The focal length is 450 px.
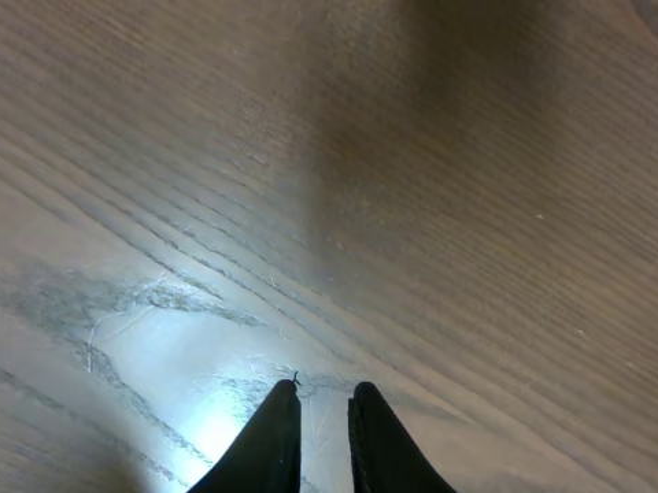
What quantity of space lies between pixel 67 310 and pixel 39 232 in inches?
1.38

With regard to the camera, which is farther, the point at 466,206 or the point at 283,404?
the point at 466,206

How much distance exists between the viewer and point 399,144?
0.618 ft

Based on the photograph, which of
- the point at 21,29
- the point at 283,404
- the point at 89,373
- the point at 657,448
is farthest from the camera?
the point at 657,448

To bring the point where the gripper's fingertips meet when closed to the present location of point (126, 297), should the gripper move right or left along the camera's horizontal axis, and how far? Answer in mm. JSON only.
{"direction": "left", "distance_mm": 86}

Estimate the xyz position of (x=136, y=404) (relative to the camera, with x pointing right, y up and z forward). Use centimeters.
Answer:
(-8.6, -7.1, 19.8)

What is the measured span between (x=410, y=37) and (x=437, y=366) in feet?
0.471

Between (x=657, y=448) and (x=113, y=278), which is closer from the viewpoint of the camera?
(x=113, y=278)

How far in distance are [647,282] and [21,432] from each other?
11.54 inches

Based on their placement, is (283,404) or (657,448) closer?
(283,404)

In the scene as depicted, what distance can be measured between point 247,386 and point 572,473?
0.540 feet

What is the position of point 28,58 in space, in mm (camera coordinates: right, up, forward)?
(-119, 75, 174)

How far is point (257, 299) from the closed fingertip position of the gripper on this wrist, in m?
0.104

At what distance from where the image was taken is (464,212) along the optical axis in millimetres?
194

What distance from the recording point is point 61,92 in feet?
0.579

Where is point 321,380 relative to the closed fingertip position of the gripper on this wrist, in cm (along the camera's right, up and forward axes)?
(-0.2, -2.7, 10.6)

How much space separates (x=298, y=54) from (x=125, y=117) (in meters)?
0.075

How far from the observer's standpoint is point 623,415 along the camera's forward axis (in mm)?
214

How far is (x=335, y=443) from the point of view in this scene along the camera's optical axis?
0.678 feet

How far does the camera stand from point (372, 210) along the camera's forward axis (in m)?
0.192

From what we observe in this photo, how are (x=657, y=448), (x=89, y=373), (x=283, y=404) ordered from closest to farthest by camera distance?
1. (x=283, y=404)
2. (x=89, y=373)
3. (x=657, y=448)

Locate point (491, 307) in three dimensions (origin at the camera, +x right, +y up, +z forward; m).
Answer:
(0.074, -0.028, 0.202)

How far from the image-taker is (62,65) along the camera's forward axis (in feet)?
0.574

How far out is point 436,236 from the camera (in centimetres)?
19.5

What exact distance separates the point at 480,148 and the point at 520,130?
1.9 cm

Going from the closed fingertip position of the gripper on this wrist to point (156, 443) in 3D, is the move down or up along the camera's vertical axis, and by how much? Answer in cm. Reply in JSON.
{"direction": "down", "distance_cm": 5.6}

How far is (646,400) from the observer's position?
0.214 metres
